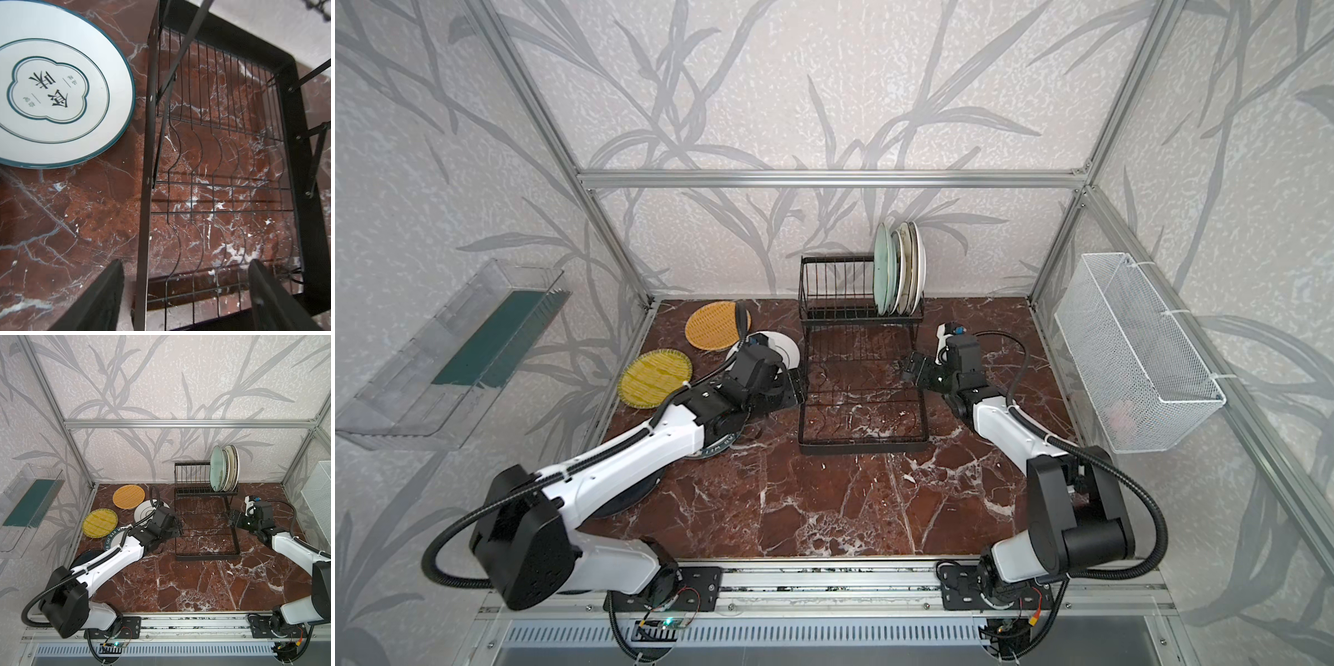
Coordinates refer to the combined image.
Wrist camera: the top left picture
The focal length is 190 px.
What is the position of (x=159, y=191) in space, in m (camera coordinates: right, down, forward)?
(-0.006, 0.035, 0.270)

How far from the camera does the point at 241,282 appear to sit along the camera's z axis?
278mm

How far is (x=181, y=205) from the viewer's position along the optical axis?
275 millimetres

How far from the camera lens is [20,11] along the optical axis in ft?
0.816

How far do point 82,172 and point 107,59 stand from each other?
156 mm

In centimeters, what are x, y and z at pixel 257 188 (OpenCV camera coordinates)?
(17.1, 4.1, 32.7)

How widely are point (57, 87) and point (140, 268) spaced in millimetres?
233

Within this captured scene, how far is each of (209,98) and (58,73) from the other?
0.232 meters

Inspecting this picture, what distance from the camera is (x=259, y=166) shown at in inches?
13.46

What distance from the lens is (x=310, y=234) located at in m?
0.284

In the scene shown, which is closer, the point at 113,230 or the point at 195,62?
the point at 113,230

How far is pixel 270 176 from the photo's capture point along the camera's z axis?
1.131 feet

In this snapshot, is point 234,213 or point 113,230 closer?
point 113,230

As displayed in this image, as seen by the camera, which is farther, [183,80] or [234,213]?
[183,80]

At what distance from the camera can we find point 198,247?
0.269m

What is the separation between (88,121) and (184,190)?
16.1 centimetres

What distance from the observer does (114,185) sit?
0.254 m

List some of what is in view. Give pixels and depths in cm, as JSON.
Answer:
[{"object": "white emblem plate", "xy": [45, 83], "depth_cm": 25.3}]
